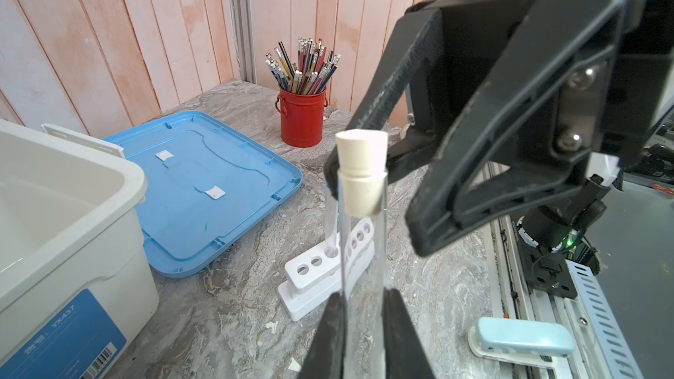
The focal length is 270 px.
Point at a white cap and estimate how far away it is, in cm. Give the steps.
Pixel: (362, 144)
Edges: (338, 172), (386, 172)
Apparent size = 386 - 338 = 48 px
Physical size ≈ 1.4 cm
Depth = focal length × physical size / apparent size = 270 × 1.4 / 48 = 7.9 cm
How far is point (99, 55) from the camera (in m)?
0.461
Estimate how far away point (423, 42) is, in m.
0.108
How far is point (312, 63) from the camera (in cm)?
52.4
